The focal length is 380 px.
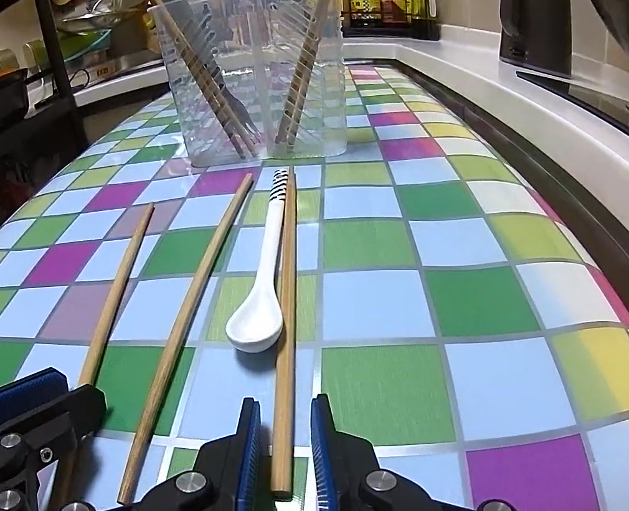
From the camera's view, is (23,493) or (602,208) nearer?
(23,493)

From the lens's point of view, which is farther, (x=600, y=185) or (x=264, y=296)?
(x=600, y=185)

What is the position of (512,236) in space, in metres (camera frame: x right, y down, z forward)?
(0.116, -0.015, 0.205)

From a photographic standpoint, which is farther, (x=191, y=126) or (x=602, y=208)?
(x=191, y=126)

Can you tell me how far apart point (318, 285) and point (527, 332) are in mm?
101

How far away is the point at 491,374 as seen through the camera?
0.437ft

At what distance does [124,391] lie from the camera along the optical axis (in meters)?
0.136

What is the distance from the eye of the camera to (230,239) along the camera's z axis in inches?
8.76

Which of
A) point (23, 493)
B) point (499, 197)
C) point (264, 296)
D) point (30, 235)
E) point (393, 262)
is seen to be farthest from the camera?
point (30, 235)

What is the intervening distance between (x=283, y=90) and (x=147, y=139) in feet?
0.721

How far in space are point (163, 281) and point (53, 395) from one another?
0.087m

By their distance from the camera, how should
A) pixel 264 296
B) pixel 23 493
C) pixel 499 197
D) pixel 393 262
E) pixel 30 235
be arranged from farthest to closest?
pixel 30 235 > pixel 499 197 > pixel 393 262 > pixel 264 296 > pixel 23 493

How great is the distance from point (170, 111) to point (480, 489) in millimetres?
606

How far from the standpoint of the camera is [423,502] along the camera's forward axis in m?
0.065

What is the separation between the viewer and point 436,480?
0.103 meters

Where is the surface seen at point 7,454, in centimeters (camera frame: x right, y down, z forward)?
(-8.5, 5.1, 6.9)

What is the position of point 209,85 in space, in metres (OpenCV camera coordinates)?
(-0.084, -0.146, 0.292)

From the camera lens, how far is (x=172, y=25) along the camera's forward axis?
254 millimetres

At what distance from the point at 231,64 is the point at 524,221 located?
0.245 metres

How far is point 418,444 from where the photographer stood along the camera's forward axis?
0.114 m

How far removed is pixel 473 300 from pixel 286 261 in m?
0.094

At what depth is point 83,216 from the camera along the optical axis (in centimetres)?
27.6

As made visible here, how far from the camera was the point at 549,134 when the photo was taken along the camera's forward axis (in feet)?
0.889
